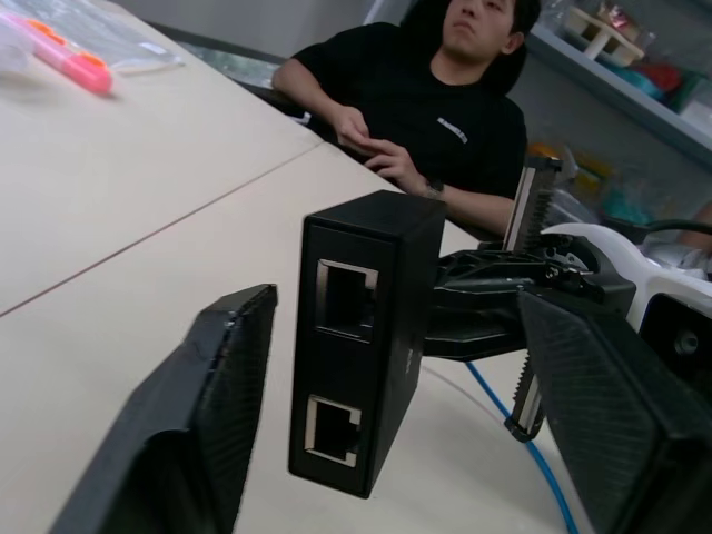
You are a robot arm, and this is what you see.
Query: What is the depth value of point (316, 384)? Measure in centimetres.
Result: I'd estimate 9.6 centimeters.
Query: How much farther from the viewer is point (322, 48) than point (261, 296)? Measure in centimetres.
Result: My estimate is 87.9 centimeters.
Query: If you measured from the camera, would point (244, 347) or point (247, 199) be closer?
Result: Point (244, 347) is nearer the lens.
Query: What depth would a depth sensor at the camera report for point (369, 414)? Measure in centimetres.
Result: 9.5 centimeters.
